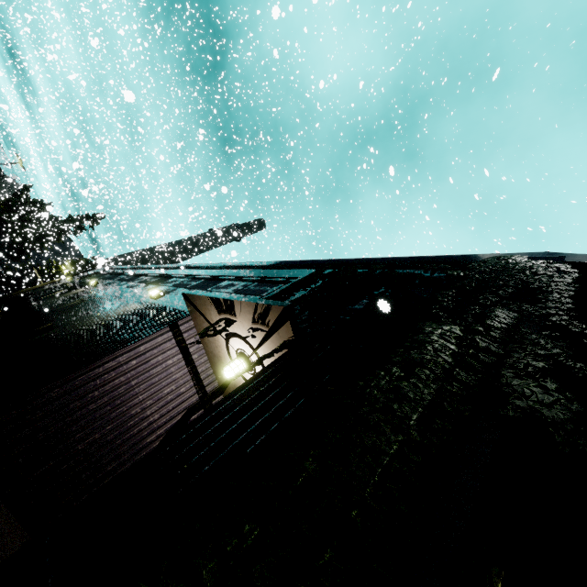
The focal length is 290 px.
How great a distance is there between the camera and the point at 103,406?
484cm

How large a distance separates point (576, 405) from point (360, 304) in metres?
2.66

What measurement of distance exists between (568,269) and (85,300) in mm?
12905

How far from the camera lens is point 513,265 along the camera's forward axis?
3.47 meters

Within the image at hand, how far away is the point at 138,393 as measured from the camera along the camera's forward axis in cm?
519

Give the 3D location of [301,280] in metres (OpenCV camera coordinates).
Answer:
(0.15, -0.26, 5.73)

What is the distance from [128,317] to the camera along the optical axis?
686cm

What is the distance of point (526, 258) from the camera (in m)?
3.71

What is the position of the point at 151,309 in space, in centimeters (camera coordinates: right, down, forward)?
(-339, 38, 703)

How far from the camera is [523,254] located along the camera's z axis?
3953 mm

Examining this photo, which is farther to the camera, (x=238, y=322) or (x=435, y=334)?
(x=238, y=322)

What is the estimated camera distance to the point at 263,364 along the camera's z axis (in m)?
4.41

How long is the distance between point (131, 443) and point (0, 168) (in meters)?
61.7

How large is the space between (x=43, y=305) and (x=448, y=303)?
15.4m

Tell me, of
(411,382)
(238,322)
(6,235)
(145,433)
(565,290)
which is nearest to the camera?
(411,382)

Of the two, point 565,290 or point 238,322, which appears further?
point 238,322

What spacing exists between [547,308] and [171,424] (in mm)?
5981

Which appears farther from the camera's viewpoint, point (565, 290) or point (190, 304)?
point (190, 304)

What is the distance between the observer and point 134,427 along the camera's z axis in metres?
5.18

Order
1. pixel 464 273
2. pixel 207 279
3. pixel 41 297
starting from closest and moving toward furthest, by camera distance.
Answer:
pixel 464 273
pixel 207 279
pixel 41 297

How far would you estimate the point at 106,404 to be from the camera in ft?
16.0

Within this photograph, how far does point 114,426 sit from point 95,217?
66422 millimetres

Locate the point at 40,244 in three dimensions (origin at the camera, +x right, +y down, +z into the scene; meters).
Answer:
(-45.82, -8.90, 53.22)
